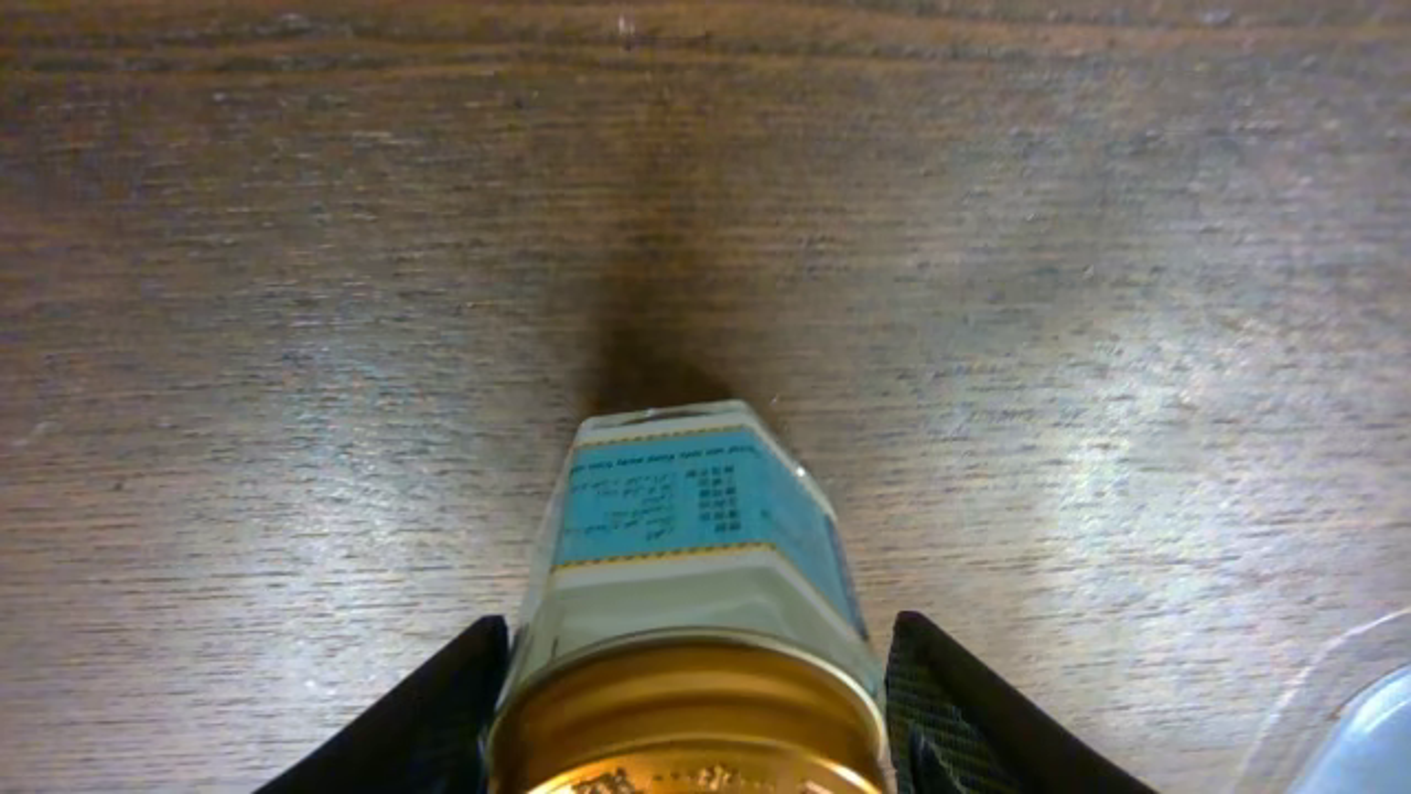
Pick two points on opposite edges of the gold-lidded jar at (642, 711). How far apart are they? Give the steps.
True size ≈ 3.5 cm
Opposite edges: (501, 711), (878, 711)
Size in the image = 878 − 501 = 377 px
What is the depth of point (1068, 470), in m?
0.112
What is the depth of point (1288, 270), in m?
0.097
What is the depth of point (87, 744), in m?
0.138
